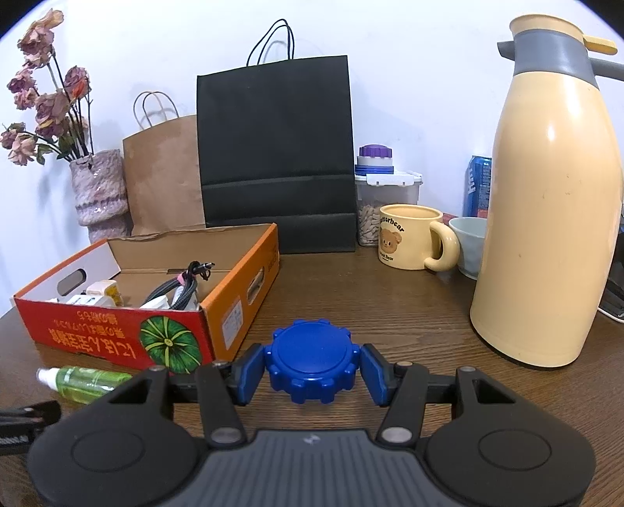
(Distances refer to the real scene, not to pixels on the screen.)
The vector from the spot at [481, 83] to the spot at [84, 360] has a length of 79.9 cm.
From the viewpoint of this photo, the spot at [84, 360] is 23.3 cm away.
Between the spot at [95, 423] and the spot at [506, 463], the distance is 9.1 cm.
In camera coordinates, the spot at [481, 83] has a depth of 42.0 cm.
